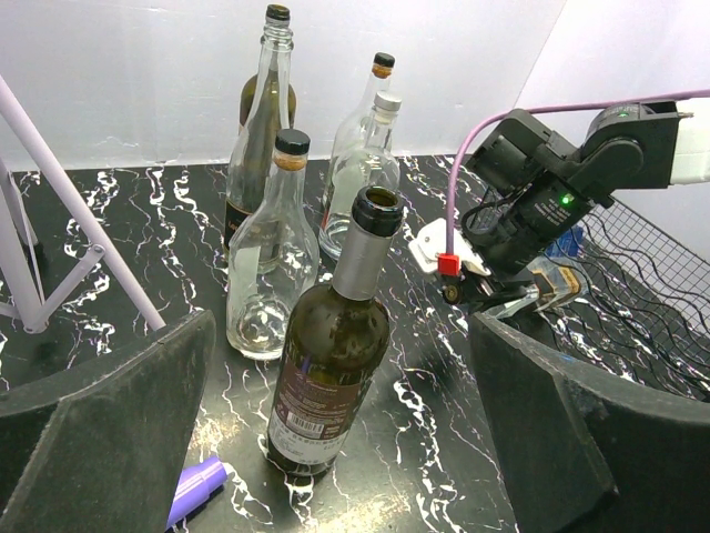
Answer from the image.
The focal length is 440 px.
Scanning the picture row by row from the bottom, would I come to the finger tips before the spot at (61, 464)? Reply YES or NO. NO
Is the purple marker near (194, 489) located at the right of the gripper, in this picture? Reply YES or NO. NO
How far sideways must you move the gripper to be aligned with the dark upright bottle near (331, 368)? Left 9 mm
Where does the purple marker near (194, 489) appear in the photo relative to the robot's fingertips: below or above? Below
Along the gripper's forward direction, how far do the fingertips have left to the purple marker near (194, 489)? 7 mm
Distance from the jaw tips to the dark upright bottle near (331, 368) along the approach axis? 56 mm
